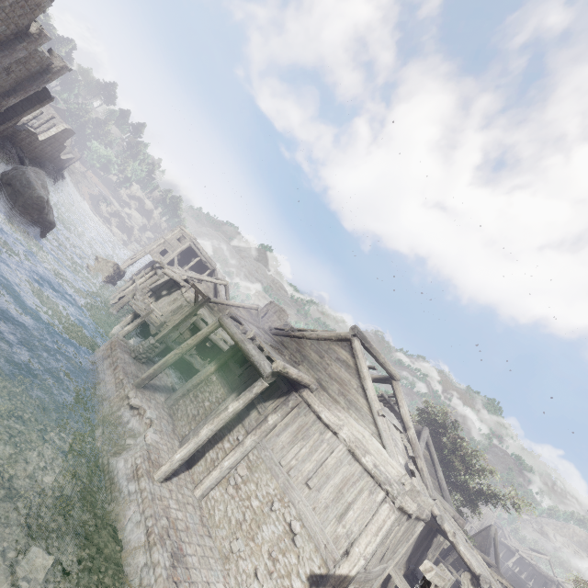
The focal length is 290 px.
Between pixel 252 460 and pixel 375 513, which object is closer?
pixel 375 513

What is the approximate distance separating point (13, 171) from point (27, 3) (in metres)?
10.7

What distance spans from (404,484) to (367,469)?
3.94 ft

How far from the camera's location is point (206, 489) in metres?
10.6

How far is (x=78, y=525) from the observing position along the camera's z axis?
7.50 m

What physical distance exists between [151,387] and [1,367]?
5693mm

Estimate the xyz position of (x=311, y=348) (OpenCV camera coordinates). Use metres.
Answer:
(0.80, 2.44, 13.12)

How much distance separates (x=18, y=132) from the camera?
32125mm

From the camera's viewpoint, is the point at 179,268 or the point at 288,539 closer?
the point at 288,539

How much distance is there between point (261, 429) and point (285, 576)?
13.6 feet

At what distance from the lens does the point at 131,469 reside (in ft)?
30.2

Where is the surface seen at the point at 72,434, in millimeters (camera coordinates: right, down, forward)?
(-7382, 4661, 9781)

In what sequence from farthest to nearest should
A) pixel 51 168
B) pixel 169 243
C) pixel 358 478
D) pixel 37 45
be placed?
pixel 51 168 > pixel 169 243 > pixel 37 45 > pixel 358 478

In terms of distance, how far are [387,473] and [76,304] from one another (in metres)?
20.1

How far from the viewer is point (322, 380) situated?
11953 mm

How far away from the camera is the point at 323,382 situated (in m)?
11.9

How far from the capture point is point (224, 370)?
569 inches

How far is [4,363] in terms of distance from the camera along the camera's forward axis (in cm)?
974

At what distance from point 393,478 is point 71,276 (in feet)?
81.9

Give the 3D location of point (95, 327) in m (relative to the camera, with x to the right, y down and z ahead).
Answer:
(-12.37, 2.09, 18.28)

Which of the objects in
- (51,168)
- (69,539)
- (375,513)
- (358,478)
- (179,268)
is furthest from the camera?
(51,168)

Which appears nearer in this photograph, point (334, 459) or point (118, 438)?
point (334, 459)

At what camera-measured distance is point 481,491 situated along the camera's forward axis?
24.3 meters
